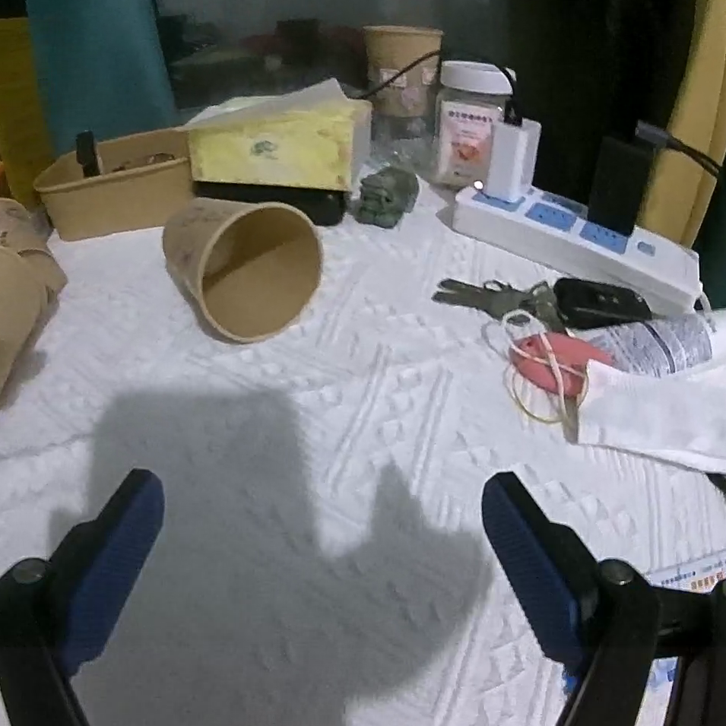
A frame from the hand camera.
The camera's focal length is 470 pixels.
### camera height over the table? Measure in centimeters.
The camera is at 16.4 centimetres.

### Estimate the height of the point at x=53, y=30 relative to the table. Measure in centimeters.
Its height is 18.8 centimetres.

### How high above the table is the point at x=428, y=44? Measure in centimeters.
It's 12.8 centimetres up.

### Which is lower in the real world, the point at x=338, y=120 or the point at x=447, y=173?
The point at x=447, y=173 is lower.

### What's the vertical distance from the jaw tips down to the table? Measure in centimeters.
I'd estimate 5.0 centimetres.

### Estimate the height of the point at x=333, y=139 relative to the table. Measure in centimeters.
It's 7.1 centimetres up.

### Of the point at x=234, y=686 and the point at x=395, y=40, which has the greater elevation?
The point at x=395, y=40 is higher.

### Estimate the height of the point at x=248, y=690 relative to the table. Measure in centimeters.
Its height is 0.0 centimetres.

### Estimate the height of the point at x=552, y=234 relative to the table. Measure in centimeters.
Its height is 2.5 centimetres.

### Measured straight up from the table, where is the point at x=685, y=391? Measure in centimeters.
It's 1.7 centimetres up.

